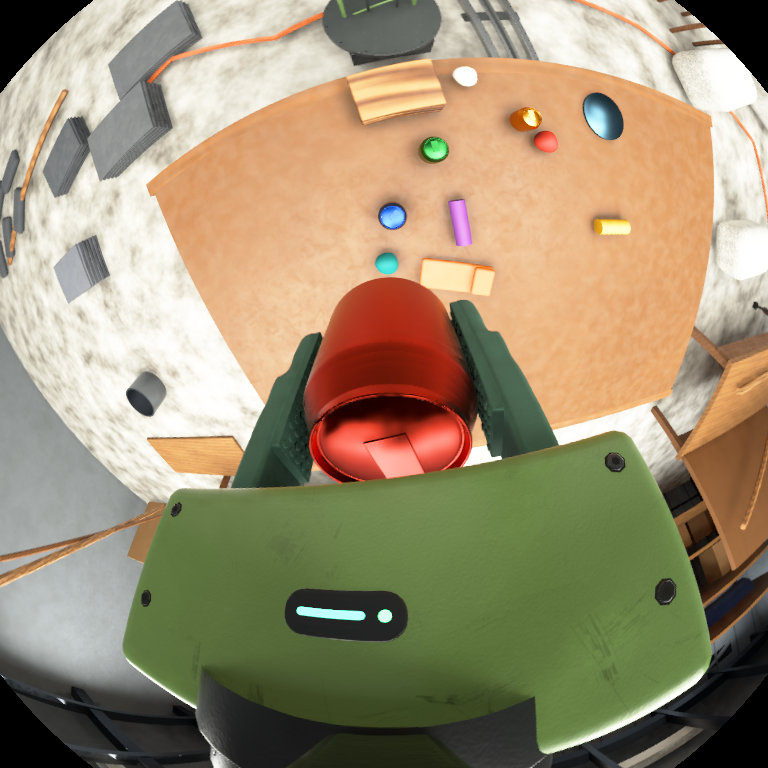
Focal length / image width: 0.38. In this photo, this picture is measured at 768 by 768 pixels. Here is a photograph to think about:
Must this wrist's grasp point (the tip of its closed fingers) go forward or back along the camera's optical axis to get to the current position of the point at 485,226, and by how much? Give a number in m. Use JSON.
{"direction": "forward", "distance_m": 0.464}

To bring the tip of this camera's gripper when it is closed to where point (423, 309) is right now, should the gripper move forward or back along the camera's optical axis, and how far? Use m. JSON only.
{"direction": "back", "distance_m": 0.040}

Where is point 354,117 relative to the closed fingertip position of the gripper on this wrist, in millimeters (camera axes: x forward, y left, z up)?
(303, 67, 560)

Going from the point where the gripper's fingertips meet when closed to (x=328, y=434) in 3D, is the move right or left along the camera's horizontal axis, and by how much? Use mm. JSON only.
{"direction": "left", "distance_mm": 19}

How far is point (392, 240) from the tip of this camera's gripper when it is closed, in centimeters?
59.3

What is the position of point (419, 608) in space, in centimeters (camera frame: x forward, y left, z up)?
(3.1, -0.5, -3.1)

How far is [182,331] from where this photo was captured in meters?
1.741

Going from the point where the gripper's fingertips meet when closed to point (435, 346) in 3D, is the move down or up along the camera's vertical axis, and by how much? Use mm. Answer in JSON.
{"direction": "down", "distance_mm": 17}

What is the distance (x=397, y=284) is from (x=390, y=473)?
0.076 m

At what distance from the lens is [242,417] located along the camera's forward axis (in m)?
2.287

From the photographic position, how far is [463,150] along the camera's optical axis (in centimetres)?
49.1

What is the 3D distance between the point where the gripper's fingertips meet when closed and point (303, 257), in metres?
0.636

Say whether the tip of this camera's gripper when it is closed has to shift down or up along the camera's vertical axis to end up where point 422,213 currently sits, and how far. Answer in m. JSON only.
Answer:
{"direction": "up", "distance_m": 0.373}

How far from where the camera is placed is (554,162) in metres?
0.475

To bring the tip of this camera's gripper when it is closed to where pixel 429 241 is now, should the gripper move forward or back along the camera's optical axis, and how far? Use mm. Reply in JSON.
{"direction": "forward", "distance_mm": 498}

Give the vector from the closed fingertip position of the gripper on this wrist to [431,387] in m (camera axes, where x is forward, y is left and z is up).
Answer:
(-0.067, -0.010, -0.029)

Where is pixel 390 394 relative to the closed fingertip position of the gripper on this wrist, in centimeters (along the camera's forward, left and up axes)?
(-7.1, 0.1, -3.1)

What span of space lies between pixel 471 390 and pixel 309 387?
0.167 ft

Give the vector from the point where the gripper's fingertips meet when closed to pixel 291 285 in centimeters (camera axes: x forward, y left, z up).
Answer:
(57.4, 24.9, 23.5)

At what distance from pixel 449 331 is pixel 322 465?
65 mm
